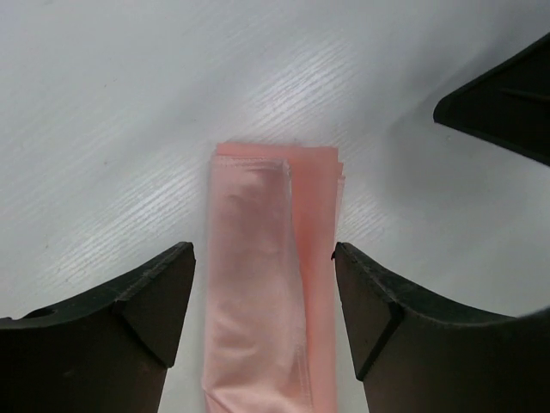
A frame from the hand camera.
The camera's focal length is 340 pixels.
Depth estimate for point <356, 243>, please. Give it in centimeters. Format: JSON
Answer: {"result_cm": 24.0}
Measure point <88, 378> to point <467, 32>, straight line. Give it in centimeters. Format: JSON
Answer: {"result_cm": 27.9}
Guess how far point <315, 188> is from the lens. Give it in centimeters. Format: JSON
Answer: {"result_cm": 22.8}
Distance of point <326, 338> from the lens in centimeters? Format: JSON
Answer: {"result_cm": 24.8}
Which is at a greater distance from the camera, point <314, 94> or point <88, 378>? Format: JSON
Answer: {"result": "point <314, 94>"}
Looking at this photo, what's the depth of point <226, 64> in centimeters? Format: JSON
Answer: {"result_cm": 21.5}
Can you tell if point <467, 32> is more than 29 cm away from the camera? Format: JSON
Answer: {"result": false}
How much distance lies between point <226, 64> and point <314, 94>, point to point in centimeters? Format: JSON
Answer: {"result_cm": 6.0}
